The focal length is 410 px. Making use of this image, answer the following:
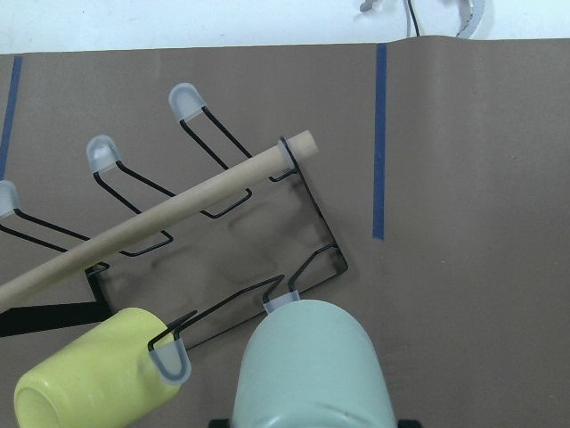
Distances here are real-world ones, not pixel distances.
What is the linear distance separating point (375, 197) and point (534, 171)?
14.3cm

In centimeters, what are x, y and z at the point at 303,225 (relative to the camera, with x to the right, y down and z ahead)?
(1.7, 0.8, 39.3)

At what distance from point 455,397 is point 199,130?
34.2 cm

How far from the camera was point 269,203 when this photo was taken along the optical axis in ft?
1.313

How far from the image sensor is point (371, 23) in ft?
1.500

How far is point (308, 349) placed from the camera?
0.146m

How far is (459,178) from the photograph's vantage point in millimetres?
381

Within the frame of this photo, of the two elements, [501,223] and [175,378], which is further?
[501,223]

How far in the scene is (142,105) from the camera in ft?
1.420

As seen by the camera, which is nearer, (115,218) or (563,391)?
(563,391)

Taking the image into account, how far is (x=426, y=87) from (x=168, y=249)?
11.56 inches

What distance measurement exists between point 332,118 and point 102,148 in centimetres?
22.4

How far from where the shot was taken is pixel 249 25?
0.460 meters

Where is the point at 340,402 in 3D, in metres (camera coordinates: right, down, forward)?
(0.017, 0.056, 0.126)

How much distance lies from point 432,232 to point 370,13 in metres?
0.255

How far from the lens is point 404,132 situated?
394 millimetres

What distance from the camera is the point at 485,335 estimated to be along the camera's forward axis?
35.9 cm

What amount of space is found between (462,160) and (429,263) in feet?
0.330

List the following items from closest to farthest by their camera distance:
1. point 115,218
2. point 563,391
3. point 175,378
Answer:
point 175,378 → point 563,391 → point 115,218

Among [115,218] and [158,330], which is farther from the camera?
[115,218]

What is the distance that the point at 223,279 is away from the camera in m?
0.395

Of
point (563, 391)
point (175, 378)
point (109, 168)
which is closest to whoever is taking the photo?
point (175, 378)

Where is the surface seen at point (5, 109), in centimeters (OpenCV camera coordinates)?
(-30.8, -11.8, 45.4)
